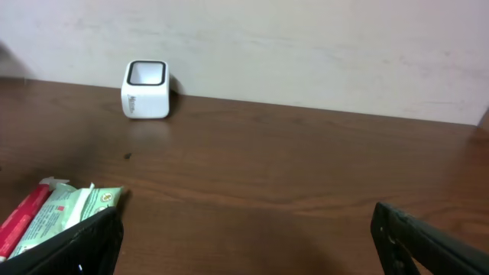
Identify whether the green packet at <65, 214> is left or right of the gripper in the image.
Left

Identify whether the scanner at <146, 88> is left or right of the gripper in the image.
Left

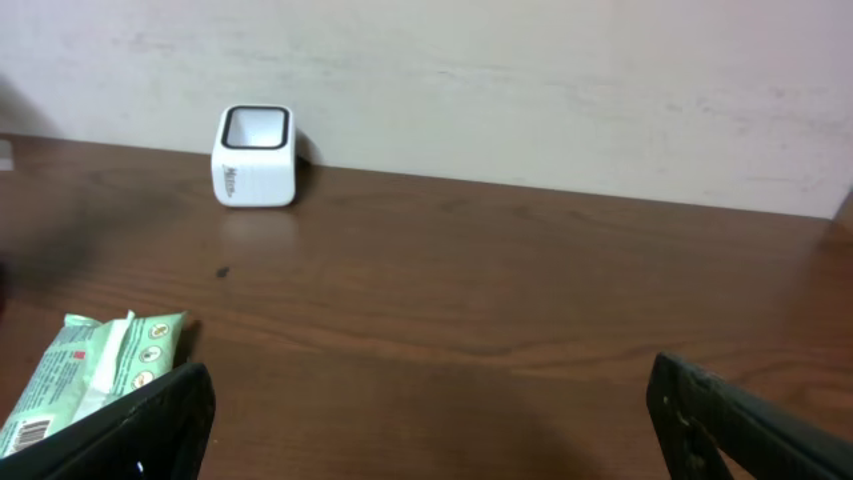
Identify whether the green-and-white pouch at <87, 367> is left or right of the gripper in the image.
Left

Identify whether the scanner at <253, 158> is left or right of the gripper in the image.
Left

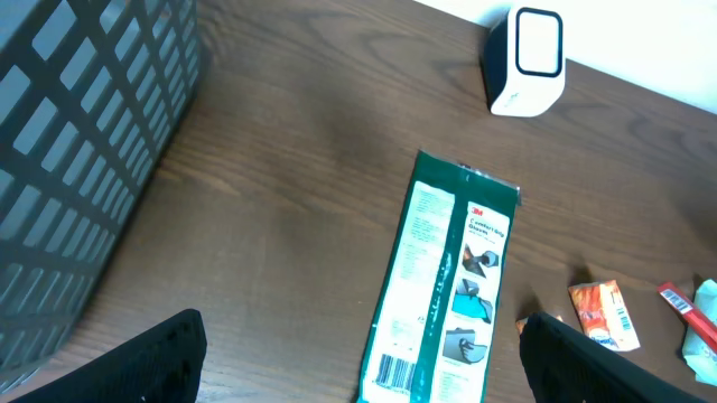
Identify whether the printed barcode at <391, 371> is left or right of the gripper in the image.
Right

